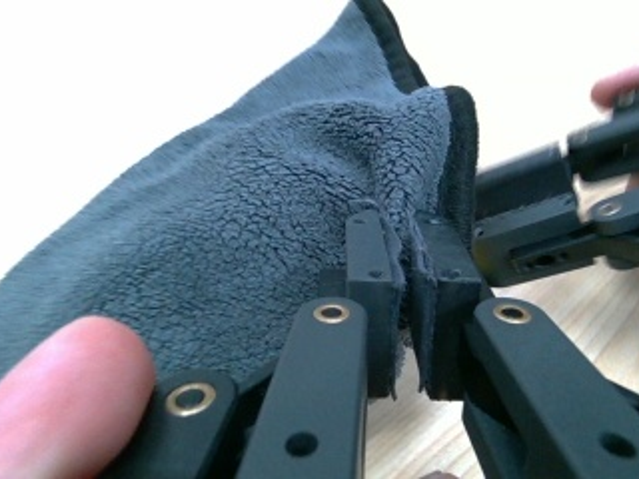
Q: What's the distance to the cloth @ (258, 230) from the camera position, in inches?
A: approx. 5.2 in
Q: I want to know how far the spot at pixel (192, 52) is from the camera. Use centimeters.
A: approx. 26.2 cm
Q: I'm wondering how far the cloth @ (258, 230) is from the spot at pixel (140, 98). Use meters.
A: approx. 0.148 m
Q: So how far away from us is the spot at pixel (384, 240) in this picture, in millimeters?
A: approx. 97 mm
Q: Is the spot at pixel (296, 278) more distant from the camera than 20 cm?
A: no
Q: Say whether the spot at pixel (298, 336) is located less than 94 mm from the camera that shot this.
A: yes
